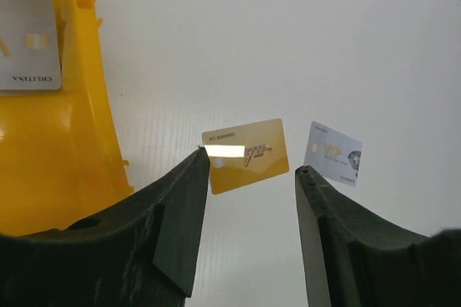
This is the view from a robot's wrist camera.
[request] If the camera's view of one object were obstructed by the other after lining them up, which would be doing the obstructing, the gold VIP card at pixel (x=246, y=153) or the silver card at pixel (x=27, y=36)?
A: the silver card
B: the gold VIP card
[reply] A: the silver card
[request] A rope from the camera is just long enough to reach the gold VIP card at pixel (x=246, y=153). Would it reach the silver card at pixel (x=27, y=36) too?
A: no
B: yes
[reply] B: yes
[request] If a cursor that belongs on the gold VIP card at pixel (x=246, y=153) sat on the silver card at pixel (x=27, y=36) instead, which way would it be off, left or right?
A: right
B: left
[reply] B: left
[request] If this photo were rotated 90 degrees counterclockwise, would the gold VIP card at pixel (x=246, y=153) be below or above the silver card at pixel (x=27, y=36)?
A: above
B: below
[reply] A: above
